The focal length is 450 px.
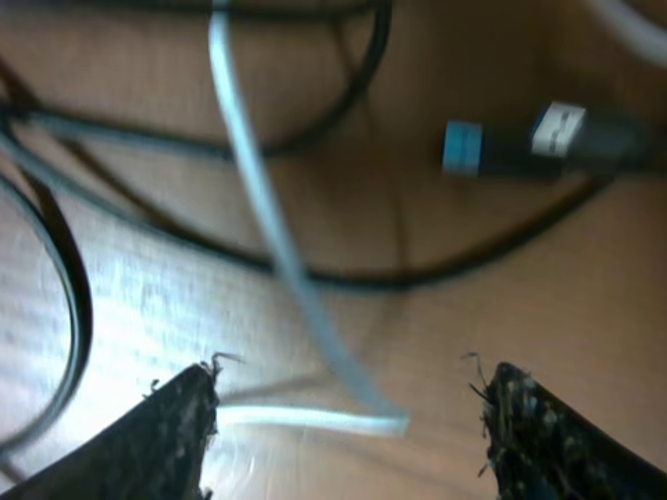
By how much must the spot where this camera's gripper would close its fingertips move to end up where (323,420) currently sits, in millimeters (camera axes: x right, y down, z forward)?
(-5, 25, 64)

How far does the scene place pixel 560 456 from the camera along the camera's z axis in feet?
0.20

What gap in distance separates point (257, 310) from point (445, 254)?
0.216ft

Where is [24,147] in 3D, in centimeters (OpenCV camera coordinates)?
(-9.0, -3.0, 13.2)

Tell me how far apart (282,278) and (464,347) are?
0.229 ft

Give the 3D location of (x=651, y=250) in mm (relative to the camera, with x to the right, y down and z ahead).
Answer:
(117, 0, 163)

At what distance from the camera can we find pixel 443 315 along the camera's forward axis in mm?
157

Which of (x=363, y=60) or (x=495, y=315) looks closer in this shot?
(x=363, y=60)

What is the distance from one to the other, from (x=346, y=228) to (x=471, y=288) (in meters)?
0.05

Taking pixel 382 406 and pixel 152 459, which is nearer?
pixel 152 459

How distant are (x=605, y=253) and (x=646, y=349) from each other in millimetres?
44

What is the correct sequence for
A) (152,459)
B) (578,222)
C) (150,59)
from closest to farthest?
(152,459) → (150,59) → (578,222)

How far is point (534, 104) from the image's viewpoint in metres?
0.15

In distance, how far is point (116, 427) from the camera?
72mm

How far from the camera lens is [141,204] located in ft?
0.46

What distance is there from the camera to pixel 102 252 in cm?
14.0

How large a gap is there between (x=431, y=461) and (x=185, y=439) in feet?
0.38

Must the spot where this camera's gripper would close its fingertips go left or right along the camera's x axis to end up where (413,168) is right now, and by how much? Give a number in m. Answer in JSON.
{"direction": "right", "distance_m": 0.024}

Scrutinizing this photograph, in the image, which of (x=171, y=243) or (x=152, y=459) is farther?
(x=171, y=243)

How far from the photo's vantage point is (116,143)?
0.442 feet

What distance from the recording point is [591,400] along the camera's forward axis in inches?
6.73

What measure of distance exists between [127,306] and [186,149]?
53mm

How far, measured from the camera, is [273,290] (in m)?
0.15

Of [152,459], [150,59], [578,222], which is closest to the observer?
[152,459]

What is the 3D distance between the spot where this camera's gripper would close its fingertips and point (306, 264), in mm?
62

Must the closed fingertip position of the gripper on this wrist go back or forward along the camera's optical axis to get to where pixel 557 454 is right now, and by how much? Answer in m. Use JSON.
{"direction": "back", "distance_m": 0.034}

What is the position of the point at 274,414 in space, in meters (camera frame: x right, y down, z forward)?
(-0.020, 0.057, 0.156)
